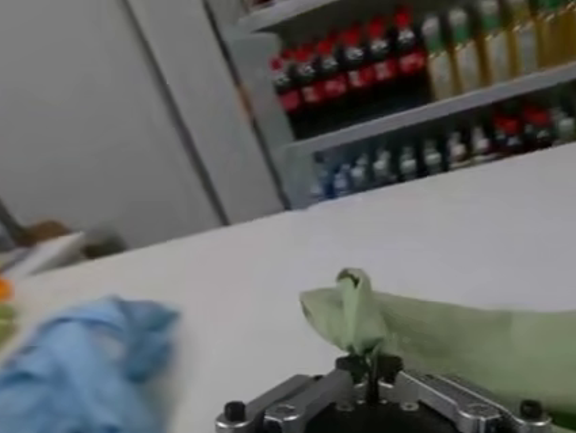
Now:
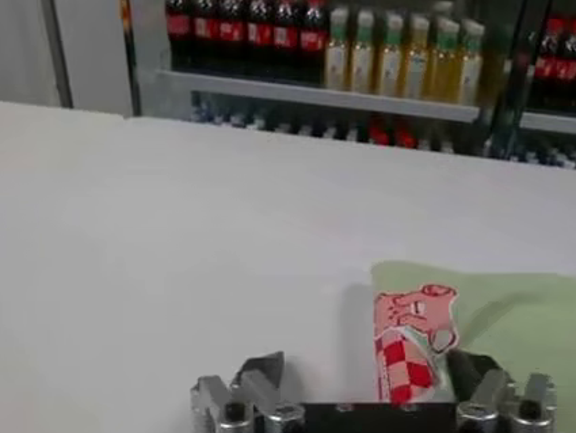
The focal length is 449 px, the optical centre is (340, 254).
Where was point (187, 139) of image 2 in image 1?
[363, 212]
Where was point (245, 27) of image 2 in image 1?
[347, 77]
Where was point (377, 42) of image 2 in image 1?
[476, 34]
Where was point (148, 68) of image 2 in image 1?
[277, 146]
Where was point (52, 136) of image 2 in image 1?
[256, 251]
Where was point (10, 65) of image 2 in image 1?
[167, 185]
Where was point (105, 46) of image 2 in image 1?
[229, 140]
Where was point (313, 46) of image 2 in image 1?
[415, 66]
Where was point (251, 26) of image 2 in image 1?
[352, 73]
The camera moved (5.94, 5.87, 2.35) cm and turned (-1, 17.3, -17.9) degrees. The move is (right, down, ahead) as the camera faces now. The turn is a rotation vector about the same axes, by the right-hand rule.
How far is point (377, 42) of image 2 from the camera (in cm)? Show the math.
Match in image 1: (476, 34)
Lens distortion: small
Without the rotation = (476, 34) rotated by (1, -17.3, 17.9) degrees = (397, 68)
Parallax in y = 68 − 42 = 26 px
Pixels from centre = 68 − 254 = -186 px
Depth = (focal length × move down − pixels from centre × move ahead) ÷ parallax = (449 × 5.87 − (-186) × 2.35) ÷ 26 = (2635.63 − (-437.1)) ÷ 26 = 3072.73 ÷ 26 = 118.2 cm
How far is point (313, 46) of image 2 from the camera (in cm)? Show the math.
Match in image 1: (415, 66)
Lens distortion: small
Without the rotation = (415, 66) rotated by (1, -17.3, 17.9) degrees = (335, 72)
Parallax in y = 72 − 46 = 26 px
Pixels from centre = 72 − 254 = -182 px
Depth = (focal length × move down − pixels from centre × move ahead) ÷ parallax = (449 × 5.87 − (-182) × 2.35) ÷ 26 = (2635.63 − (-427.7)) ÷ 26 = 3063.33 ÷ 26 = 117.8 cm
